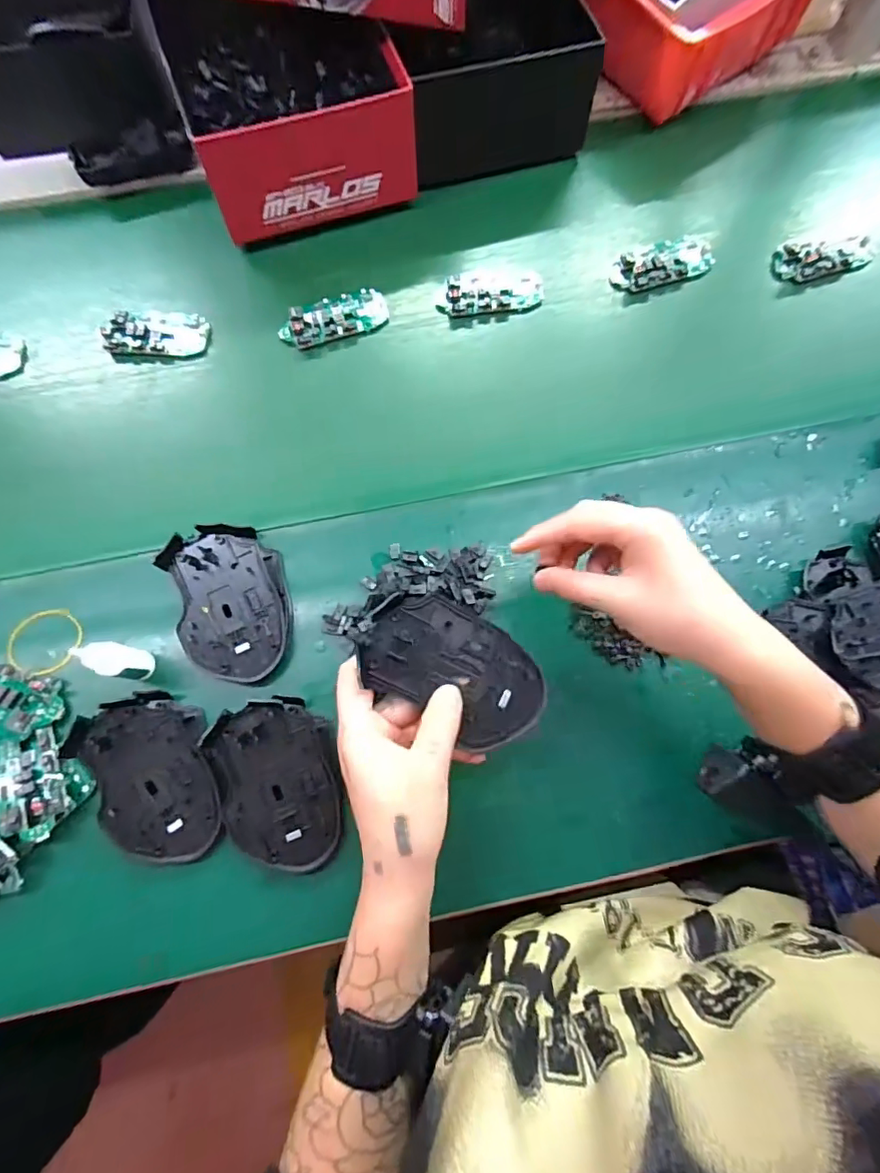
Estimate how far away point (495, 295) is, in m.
0.489
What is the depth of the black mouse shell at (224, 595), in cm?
39.3
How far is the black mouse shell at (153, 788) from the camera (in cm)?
35.5
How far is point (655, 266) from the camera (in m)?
0.490
